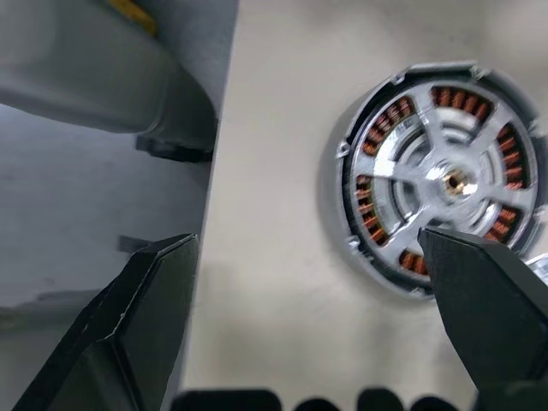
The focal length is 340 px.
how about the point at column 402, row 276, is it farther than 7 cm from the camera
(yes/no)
yes

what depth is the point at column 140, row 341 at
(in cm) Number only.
6.4

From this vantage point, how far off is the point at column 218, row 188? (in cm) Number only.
14.2

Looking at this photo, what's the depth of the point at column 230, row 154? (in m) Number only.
0.141

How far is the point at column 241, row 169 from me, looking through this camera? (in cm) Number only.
14.1

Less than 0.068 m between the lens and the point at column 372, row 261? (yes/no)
no

